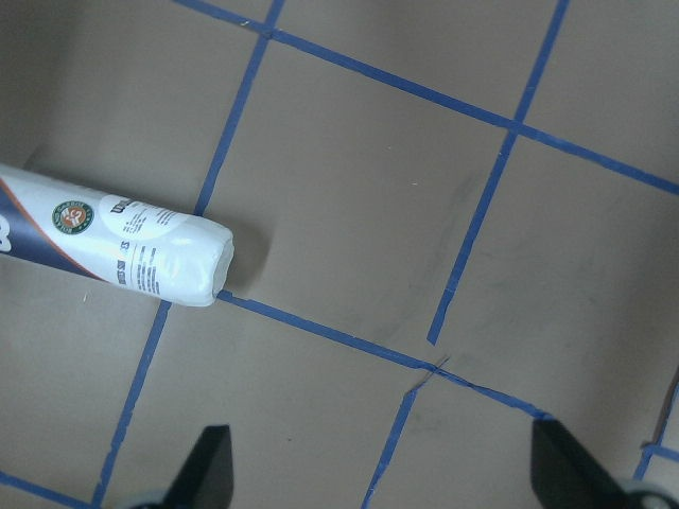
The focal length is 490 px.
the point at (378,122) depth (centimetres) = 45.0
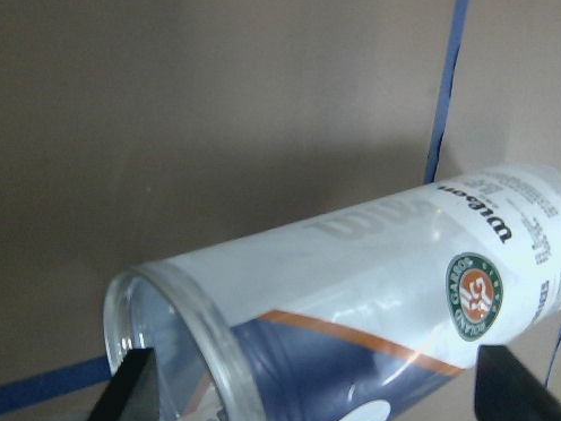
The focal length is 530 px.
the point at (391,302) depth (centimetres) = 15.3
